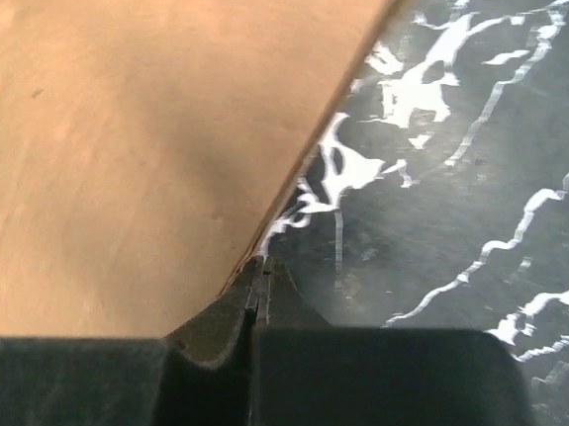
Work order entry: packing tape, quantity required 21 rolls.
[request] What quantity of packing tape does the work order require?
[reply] The work order requires 21 rolls of packing tape.
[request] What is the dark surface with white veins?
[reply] A marble-patterned surface
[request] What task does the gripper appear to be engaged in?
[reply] Possibly gripping or handling a brown panel
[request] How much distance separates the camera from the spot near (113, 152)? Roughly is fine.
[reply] It's roughly 0.11m from the lens.
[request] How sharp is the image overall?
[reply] Somewhat soft and blurry
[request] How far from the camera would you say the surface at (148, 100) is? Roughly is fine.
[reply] 0.11m, roughly.
